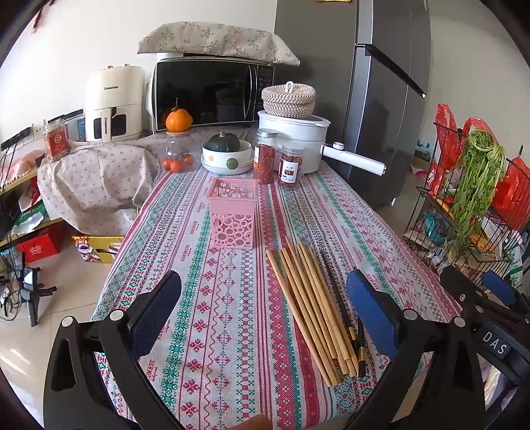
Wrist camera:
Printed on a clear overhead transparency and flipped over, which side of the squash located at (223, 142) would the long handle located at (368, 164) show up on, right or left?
left

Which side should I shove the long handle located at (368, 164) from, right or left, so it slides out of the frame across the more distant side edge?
right

